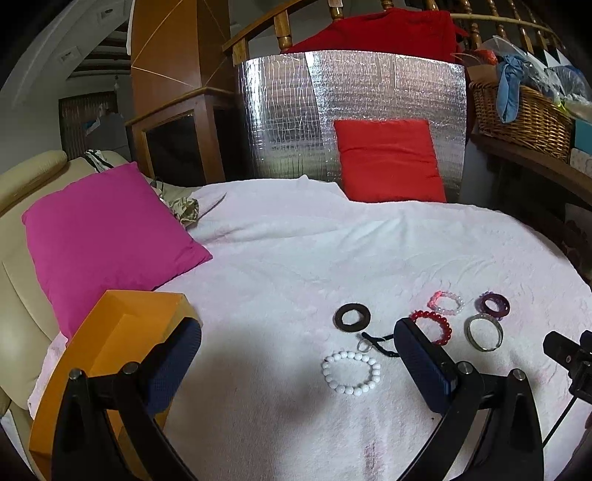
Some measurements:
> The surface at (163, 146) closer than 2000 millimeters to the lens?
Yes
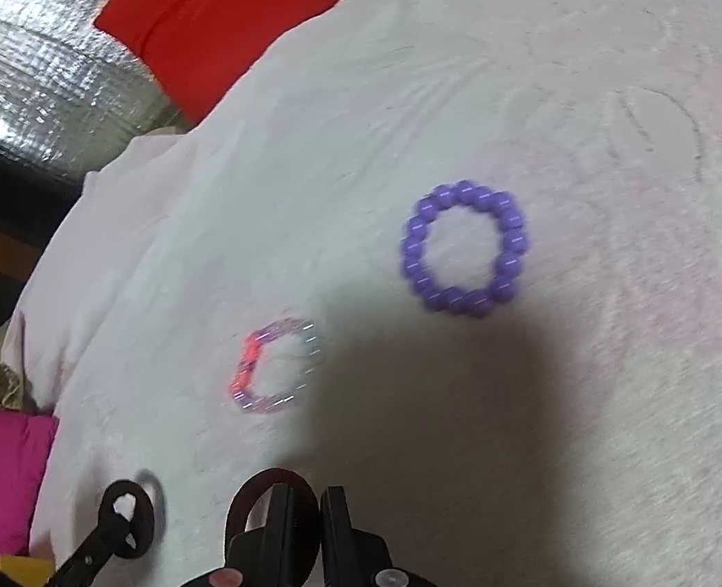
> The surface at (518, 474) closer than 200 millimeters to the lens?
Yes
